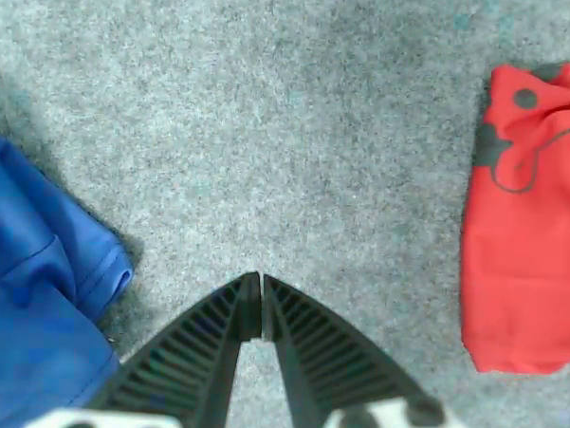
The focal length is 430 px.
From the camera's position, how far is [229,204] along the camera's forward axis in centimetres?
22.6

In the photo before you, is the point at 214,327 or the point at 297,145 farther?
the point at 297,145

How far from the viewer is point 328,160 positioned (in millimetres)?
222

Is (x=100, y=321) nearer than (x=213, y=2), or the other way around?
(x=213, y=2)

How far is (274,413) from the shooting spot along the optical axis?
253 mm

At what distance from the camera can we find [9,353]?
0.18m

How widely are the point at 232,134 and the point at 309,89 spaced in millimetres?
45

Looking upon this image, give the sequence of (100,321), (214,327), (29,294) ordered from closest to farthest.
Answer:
(214,327) < (29,294) < (100,321)

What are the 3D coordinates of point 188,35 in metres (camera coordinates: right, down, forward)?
(-0.047, -0.086, 0.208)

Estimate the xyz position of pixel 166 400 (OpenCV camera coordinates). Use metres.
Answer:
(-0.022, 0.035, 0.081)

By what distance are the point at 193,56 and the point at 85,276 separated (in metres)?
0.12

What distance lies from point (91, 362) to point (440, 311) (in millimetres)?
182

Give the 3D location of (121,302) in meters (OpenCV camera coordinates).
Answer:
(-0.090, 0.049, 0.238)

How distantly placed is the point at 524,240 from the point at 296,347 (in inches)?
6.44

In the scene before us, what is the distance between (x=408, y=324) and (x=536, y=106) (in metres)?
0.13

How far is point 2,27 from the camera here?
0.21 m

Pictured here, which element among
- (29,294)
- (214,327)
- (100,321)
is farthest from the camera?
(100,321)

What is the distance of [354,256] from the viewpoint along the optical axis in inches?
9.18

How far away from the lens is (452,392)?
251mm

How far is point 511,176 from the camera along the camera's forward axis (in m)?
0.20

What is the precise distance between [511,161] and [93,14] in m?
0.21

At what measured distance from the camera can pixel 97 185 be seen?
22.2cm
